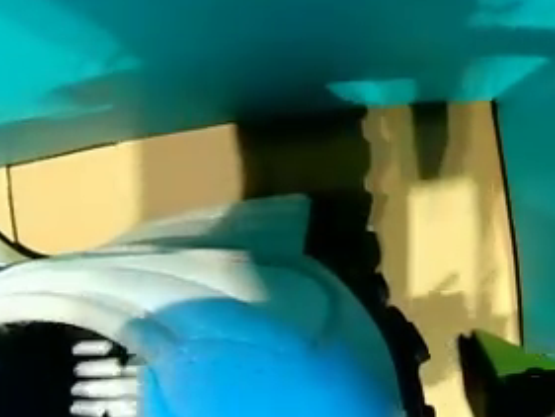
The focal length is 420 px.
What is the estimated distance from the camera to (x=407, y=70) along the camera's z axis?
0.11 metres

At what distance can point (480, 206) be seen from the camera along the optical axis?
139 millimetres

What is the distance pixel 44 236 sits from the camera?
0.17 m

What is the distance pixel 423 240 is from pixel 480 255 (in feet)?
0.07

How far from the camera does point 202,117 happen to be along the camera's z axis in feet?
0.45

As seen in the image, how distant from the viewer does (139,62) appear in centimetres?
8.7

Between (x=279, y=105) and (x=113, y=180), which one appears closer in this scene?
(x=279, y=105)

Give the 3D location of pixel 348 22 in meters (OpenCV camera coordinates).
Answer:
(0.013, -0.037, 0.077)

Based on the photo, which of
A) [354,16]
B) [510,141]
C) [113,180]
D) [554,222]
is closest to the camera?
[354,16]

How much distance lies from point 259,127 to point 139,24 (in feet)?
0.27

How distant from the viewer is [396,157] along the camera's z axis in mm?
143

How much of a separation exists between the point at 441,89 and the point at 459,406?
122mm

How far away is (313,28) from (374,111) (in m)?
0.07

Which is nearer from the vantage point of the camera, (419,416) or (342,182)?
(419,416)

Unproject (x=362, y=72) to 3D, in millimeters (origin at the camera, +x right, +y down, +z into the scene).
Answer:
(22, -36, 106)

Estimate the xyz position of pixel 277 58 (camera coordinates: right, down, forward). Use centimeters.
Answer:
(-0.1, -3.4, 9.3)

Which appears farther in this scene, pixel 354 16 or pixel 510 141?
pixel 510 141

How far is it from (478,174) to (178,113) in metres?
0.11

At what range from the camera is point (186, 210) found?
0.508 feet

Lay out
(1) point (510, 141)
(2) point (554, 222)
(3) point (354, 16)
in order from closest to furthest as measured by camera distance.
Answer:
(3) point (354, 16) < (2) point (554, 222) < (1) point (510, 141)

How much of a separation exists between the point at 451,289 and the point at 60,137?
155 millimetres

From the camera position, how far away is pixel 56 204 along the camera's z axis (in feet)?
0.54

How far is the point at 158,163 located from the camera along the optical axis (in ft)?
0.51
